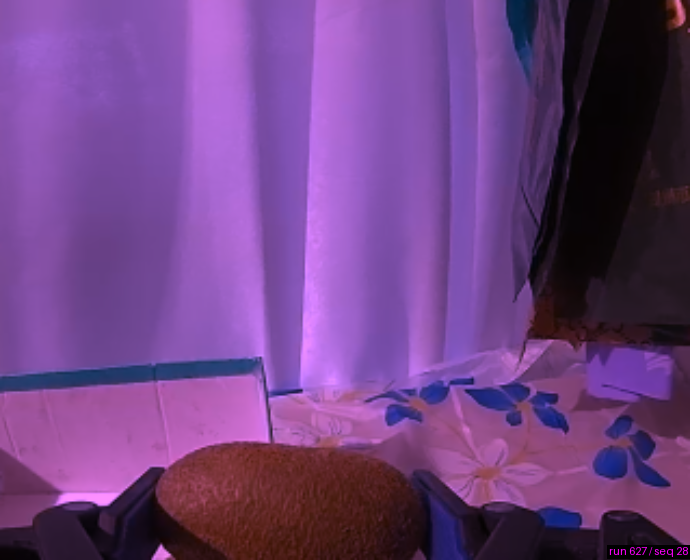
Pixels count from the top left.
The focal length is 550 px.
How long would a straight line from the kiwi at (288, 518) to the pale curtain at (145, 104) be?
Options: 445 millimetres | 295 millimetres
445 millimetres
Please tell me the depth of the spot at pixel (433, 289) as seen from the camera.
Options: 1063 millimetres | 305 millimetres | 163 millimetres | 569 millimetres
569 millimetres
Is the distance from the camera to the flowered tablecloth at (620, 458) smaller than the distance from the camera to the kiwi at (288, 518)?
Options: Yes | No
No
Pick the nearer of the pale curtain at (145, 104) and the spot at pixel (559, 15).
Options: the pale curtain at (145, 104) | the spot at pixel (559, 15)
the spot at pixel (559, 15)
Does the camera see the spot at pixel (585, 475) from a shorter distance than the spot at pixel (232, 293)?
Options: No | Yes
Yes
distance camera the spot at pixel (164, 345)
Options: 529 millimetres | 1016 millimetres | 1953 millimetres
529 millimetres
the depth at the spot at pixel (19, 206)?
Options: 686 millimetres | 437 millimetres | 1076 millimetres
437 millimetres
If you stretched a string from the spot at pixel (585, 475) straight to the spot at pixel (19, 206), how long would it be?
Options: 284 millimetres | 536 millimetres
536 millimetres
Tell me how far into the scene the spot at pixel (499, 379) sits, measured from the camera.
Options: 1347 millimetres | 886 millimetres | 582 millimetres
582 millimetres
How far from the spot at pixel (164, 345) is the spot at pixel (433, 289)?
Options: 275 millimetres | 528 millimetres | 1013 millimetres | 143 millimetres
275 millimetres
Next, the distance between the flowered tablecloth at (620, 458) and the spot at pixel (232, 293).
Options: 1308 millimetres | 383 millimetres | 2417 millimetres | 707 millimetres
383 millimetres
